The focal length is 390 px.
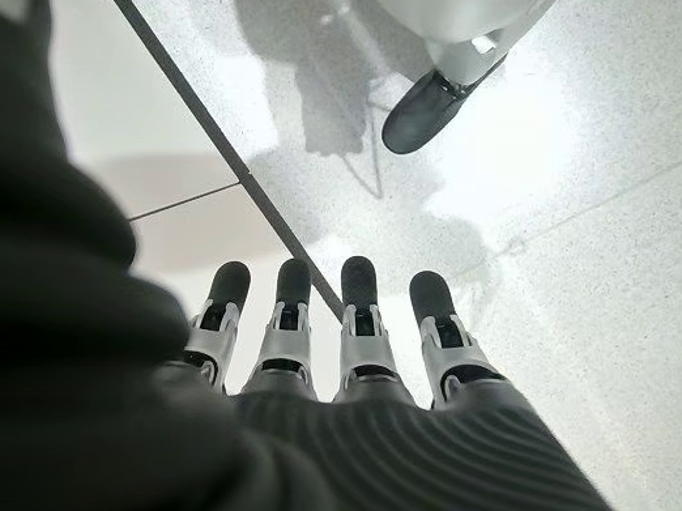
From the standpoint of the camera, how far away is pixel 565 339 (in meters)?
0.596

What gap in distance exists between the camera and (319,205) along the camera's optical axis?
23.34 inches

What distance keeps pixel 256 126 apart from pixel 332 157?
4.70 inches

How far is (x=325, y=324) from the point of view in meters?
0.514

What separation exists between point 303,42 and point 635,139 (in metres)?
0.427

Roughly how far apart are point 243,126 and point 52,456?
57.8 centimetres

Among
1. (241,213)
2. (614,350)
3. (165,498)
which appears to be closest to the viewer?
(165,498)

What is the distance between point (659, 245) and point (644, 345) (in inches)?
5.69

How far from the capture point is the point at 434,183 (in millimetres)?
566

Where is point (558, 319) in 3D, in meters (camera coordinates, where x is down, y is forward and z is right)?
(0.094, 0.591, 0.310)

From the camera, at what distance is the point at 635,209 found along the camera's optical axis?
53.8 centimetres

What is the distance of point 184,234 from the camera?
374 mm

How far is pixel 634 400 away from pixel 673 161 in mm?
337

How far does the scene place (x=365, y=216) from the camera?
0.590m

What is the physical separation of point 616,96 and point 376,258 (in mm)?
344

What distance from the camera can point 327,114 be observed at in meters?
0.554

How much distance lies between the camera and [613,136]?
1.707 ft

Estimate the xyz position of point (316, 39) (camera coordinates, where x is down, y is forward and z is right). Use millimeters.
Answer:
(-282, 527, -33)

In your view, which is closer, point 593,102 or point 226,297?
point 226,297

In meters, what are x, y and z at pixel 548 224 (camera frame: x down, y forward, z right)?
(-0.040, 0.560, 0.275)

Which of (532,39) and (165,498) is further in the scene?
(532,39)

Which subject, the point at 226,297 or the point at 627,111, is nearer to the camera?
the point at 226,297

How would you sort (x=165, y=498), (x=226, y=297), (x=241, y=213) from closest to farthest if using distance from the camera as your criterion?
1. (x=165, y=498)
2. (x=226, y=297)
3. (x=241, y=213)
